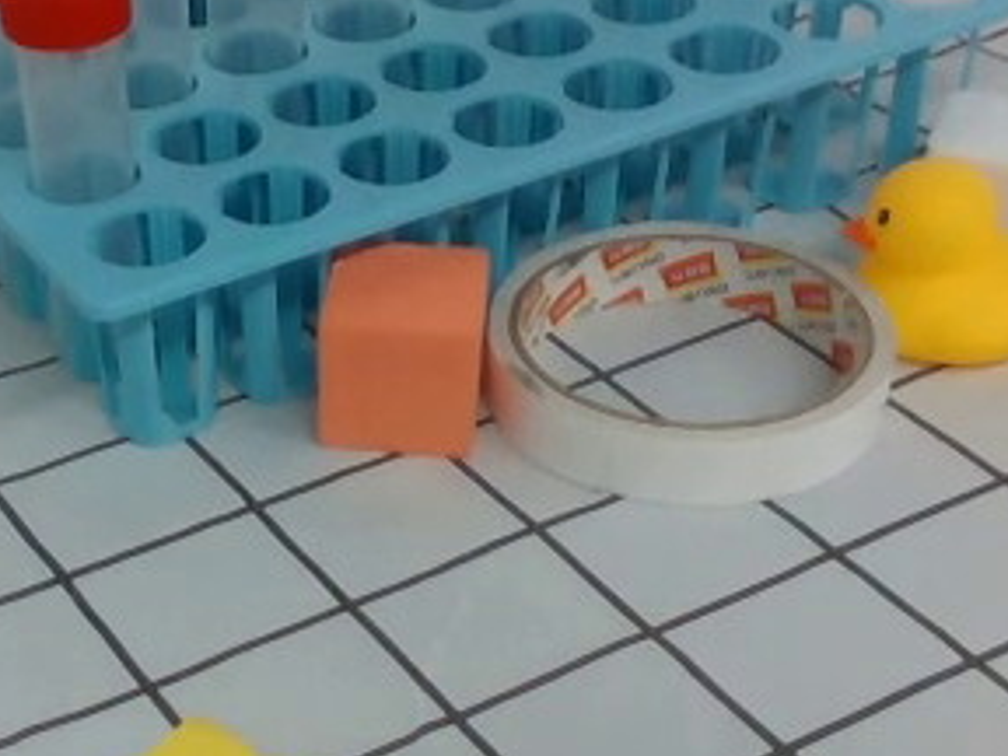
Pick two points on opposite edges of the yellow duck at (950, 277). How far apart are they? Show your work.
Actual size ≈ 3.4 cm
Edge pixels: (900, 338), (996, 222)
Size in the image = √((996 − 900)² + (338 − 222)²) = 151 px
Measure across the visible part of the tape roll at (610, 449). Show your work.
Actual size ≈ 9.1 cm
Edge pixels: (491, 364), (894, 364)
Size in the image = 894 − 491 = 403 px
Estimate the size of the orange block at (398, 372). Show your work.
Actual size ≈ 4.7 cm
Edge pixels: (392, 448), (409, 245)
Size in the image = √((409 − 392)² + (448 − 245)²) = 204 px
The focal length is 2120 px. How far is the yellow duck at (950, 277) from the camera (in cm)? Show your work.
Depth = focal length × actual size ÷ size in the image = 2120 × 3.4 ÷ 151 = 47.7 cm
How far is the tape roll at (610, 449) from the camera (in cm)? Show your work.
Depth = focal length × actual size ÷ size in the image = 2120 × 9.1 ÷ 403 = 47.9 cm
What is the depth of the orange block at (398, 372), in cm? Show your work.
Depth = focal length × actual size ÷ size in the image = 2120 × 4.7 ÷ 204 = 48.8 cm
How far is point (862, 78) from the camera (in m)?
0.58
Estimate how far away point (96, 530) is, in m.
0.47
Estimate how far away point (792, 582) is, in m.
0.45
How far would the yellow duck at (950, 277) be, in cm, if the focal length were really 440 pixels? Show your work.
Depth = focal length × actual size ÷ size in the image = 440 × 3.4 ÷ 151 = 9.9 cm
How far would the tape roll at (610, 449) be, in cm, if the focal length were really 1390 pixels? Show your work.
Depth = focal length × actual size ÷ size in the image = 1390 × 9.1 ÷ 403 = 31.4 cm
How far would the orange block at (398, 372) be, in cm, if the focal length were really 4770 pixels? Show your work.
Depth = focal length × actual size ÷ size in the image = 4770 × 4.7 ÷ 204 = 109.9 cm
